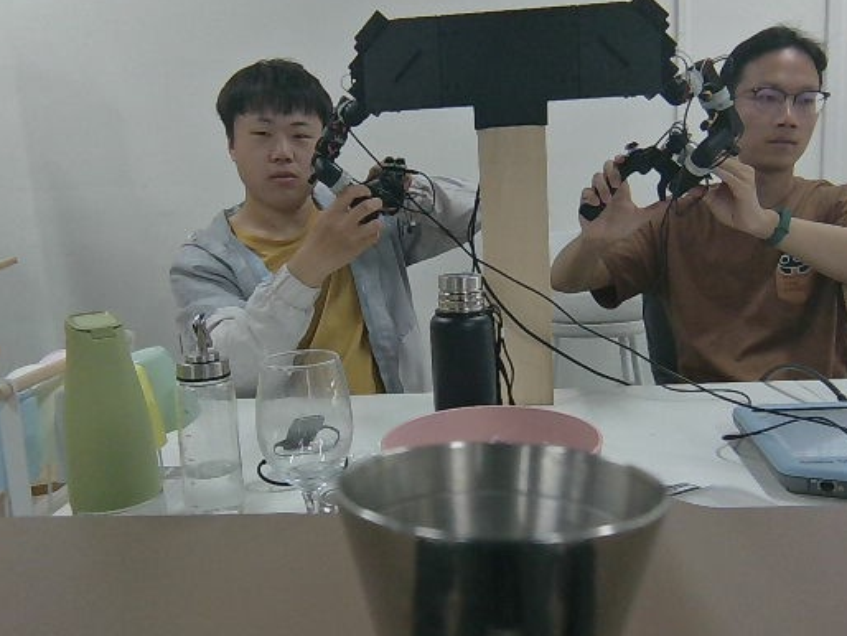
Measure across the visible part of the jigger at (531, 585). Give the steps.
Physical size: about 7.4 cm
Endpoints: (363, 585), (635, 585)
Apparent size = 635 - 363 = 272 px
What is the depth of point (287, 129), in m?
1.422
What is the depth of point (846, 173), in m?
2.310
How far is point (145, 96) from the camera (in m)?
2.369
